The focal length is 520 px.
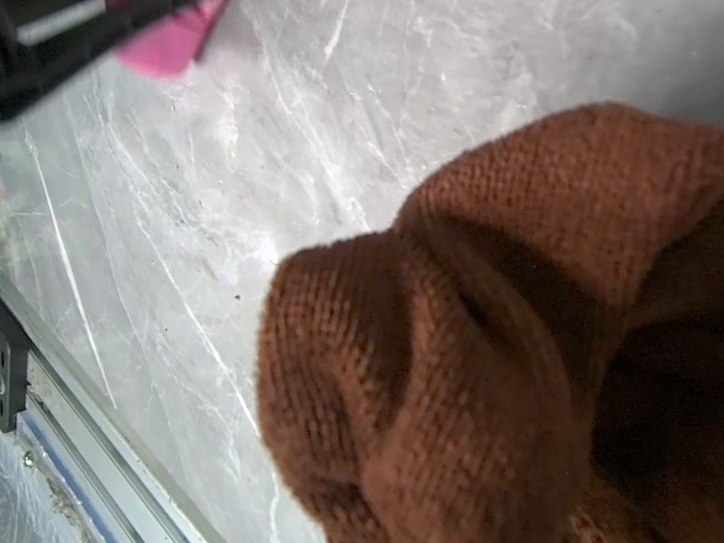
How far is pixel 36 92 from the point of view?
0.154 m

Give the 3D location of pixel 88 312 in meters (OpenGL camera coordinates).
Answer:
(-0.147, -0.019, -0.308)

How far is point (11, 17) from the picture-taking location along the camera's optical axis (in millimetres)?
137

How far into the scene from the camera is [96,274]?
0.294 m

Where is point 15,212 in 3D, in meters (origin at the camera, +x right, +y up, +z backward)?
(-0.221, 0.038, -0.362)

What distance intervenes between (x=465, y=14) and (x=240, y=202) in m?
0.111

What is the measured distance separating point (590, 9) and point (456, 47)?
3.5cm

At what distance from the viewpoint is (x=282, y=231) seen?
0.614 feet

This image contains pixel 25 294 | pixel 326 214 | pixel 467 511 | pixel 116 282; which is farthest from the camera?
pixel 25 294

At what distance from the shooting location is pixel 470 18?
0.124 meters

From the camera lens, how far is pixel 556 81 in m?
0.112

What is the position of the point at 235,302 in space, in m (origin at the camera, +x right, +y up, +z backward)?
(-0.048, -0.010, -0.212)

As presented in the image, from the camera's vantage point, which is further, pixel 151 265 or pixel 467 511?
pixel 151 265

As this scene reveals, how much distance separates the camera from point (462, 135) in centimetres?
13.2

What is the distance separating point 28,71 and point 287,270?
0.121 meters

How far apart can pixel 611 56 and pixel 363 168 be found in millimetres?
77

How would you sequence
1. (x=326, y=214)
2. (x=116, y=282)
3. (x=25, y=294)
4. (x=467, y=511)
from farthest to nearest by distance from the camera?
1. (x=25, y=294)
2. (x=116, y=282)
3. (x=326, y=214)
4. (x=467, y=511)

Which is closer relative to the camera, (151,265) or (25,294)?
(151,265)

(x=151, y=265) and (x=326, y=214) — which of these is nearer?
(x=326, y=214)

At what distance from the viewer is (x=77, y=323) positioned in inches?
12.61

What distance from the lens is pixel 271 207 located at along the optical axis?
0.189 metres

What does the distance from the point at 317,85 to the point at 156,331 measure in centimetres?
14.9

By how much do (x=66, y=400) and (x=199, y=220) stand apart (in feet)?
0.617
